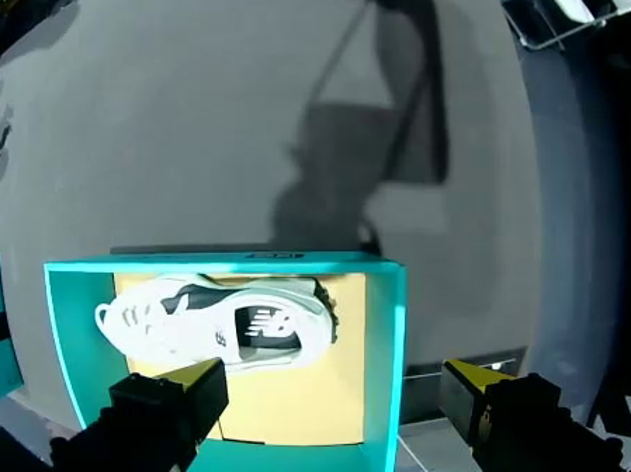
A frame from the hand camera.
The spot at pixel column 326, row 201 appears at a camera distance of 36.5 cm.
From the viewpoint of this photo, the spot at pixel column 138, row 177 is 36.5 cm away.
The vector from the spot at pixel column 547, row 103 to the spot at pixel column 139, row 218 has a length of 177.7 cm.
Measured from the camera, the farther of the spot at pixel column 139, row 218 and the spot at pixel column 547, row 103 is the spot at pixel column 547, row 103.
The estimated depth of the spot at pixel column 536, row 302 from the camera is 36.8 cm.
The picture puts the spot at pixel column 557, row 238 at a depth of 111.1 cm.
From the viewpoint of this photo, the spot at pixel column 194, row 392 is 8.2 cm away.
